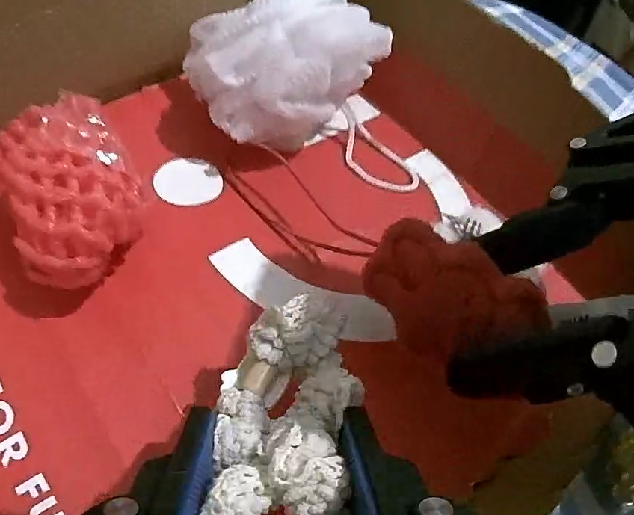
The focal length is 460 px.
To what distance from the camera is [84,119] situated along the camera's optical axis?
0.480 feet

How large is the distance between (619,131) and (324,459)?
0.154 metres

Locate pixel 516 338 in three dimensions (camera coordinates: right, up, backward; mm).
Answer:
(57, -21, -120)

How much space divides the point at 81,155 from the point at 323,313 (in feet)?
0.317

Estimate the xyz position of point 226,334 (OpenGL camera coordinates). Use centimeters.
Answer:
(-3.3, -2.8, -16.4)

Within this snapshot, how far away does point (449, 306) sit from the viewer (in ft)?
0.443

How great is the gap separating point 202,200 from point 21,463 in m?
0.131

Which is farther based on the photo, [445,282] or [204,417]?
[445,282]

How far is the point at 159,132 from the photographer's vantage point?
0.218 m

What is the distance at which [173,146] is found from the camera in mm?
214

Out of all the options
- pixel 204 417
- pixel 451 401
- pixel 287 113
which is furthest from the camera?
pixel 287 113

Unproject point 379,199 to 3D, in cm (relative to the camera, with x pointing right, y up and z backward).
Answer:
(3.0, 2.8, -21.8)

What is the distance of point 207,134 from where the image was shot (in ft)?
0.731

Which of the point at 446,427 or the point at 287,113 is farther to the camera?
the point at 287,113

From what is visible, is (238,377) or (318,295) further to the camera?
(318,295)

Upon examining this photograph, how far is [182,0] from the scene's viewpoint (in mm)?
208

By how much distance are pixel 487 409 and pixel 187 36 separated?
0.769 ft

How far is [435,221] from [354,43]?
9.0cm

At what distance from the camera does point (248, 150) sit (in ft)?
0.724

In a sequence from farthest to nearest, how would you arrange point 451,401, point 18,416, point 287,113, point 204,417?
point 287,113, point 451,401, point 18,416, point 204,417

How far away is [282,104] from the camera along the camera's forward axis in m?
0.186

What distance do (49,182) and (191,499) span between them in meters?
0.111

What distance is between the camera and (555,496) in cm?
11.0
